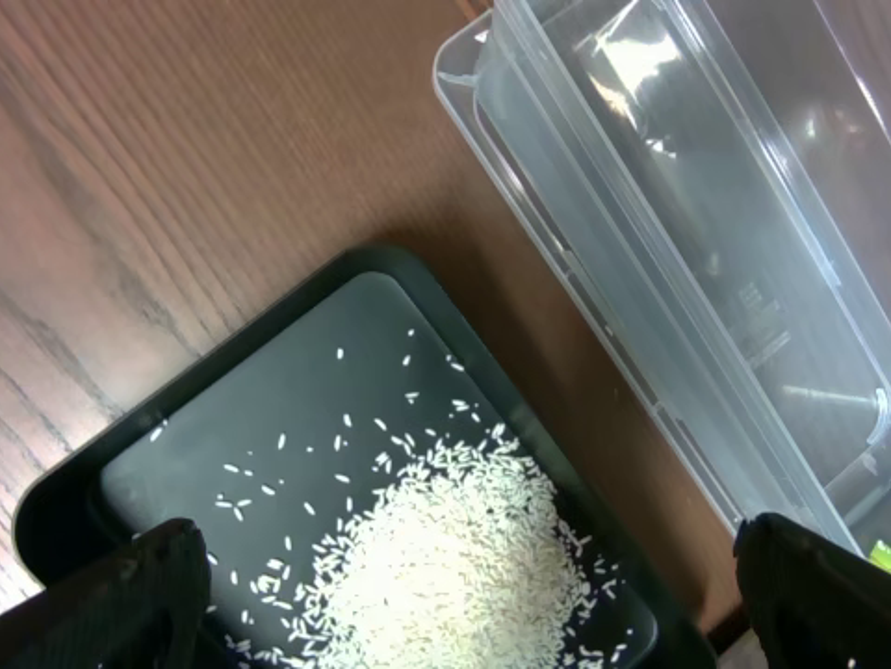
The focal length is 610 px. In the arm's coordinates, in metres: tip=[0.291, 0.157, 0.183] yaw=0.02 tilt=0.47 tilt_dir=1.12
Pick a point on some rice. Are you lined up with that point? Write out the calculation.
Rice: pixel (455, 556)
Going straight down, the gripper lands at: (372, 393)
Error right in the image: about 0.040 m
Error up in the image: about -0.081 m
Image right, in the arm's axes = (cos(yaw), sin(yaw)) = (cos(0.02), sin(0.02)) = (1.000, 0.020)
Image up, in the arm's axes = (-sin(yaw), cos(yaw)) = (-0.020, 1.000)
Move = error right * image right + error up * image up = 0.040 * (1.000, 0.020) + (-0.081) * (-0.020, 1.000) = (0.042, -0.080) m
Goal = tip + move = (0.291, 0.157) + (0.042, -0.080) = (0.333, 0.077) m
Distance to move = sqrt(0.042^2 + (-0.080)^2) = 0.090 m
Lined up (within 0.02 m)? 0.090 >= 0.02, so no
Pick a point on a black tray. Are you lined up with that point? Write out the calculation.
Black tray: pixel (270, 419)
Going straight down, the gripper lands at: (372, 393)
Error right in the image: about -0.046 m
Error up in the image: about -0.011 m
Image right, in the arm's axes = (cos(yaw), sin(yaw)) = (cos(0.02), sin(0.02)) = (1.000, 0.020)
Image up, in the arm's axes = (-sin(yaw), cos(yaw)) = (-0.020, 1.000)
Move = error right * image right + error up * image up = -0.046 * (1.000, 0.020) + (-0.011) * (-0.020, 1.000) = (-0.046, -0.012) m
Goal = tip + move = (0.291, 0.157) + (-0.046, -0.012) = (0.245, 0.145) m
Distance to move = sqrt((-0.046)^2 + (-0.012)^2) = 0.048 m
Lined up (within 0.02 m)? 0.048 >= 0.02, so no
